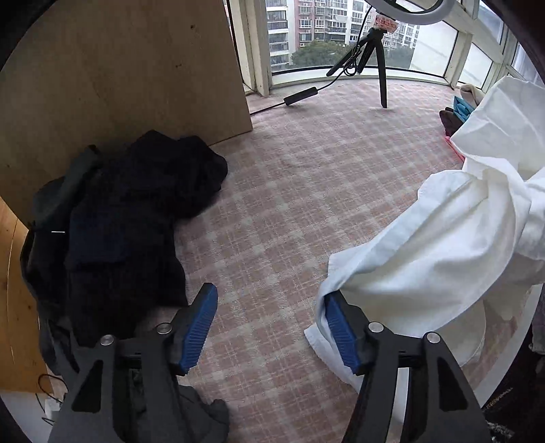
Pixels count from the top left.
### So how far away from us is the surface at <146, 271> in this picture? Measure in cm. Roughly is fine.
Its depth is about 18 cm.

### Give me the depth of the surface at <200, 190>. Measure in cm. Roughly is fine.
Roughly 27 cm from the viewpoint.

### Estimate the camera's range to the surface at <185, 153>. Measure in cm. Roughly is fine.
The camera is 27 cm from the surface at <185, 153>.

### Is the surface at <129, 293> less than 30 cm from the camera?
Yes.

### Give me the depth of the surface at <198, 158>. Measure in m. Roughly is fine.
It's about 0.28 m away.

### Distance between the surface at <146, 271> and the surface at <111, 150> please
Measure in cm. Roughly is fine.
Looks like 22 cm.

